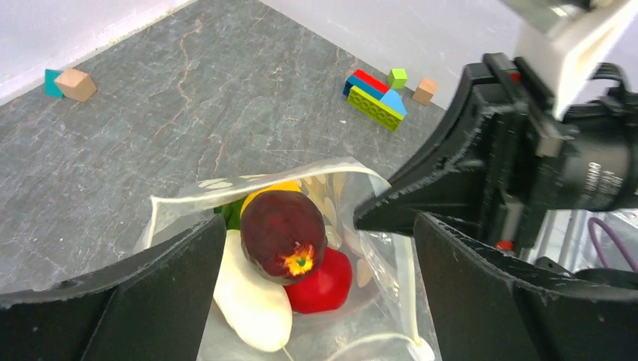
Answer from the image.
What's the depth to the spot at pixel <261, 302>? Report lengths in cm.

27.2 cm

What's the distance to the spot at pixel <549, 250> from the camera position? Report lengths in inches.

18.4 in

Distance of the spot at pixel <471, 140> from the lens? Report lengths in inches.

6.0 in

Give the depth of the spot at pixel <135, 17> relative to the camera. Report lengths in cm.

55.2 cm

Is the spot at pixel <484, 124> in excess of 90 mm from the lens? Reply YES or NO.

YES

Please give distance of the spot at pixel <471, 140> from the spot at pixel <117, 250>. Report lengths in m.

0.390 m

